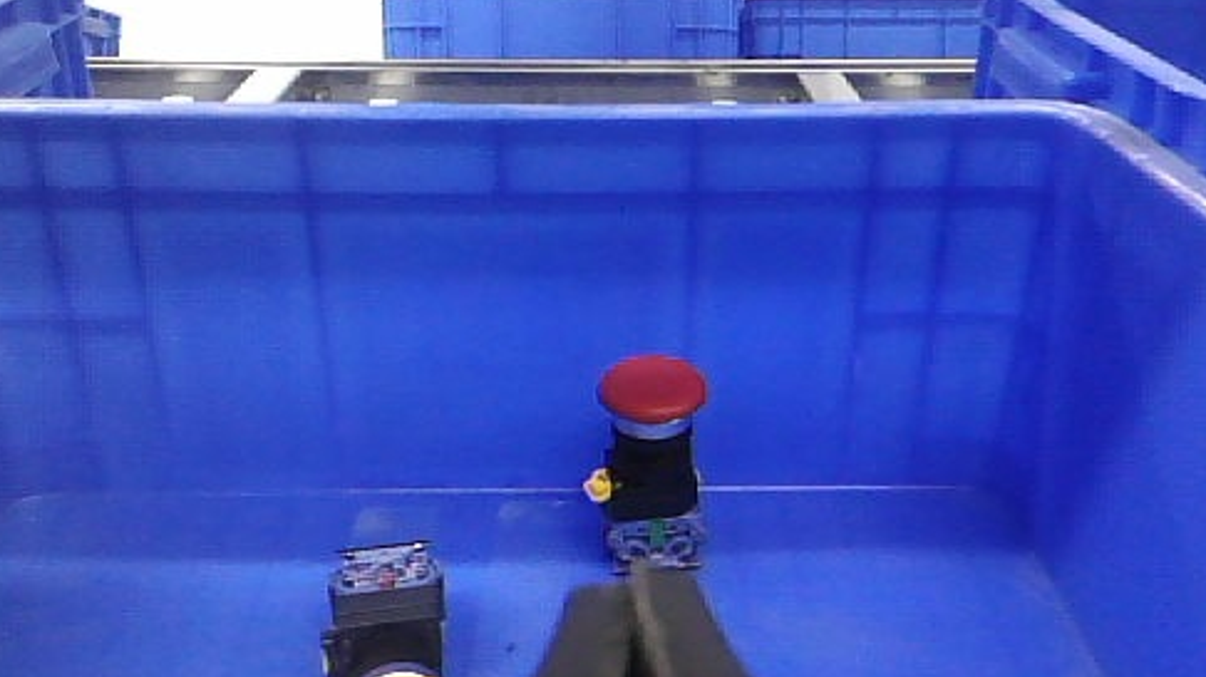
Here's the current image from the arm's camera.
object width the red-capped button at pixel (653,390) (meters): 0.04
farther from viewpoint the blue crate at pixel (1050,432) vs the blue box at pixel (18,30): blue box
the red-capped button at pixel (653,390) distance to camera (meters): 0.40
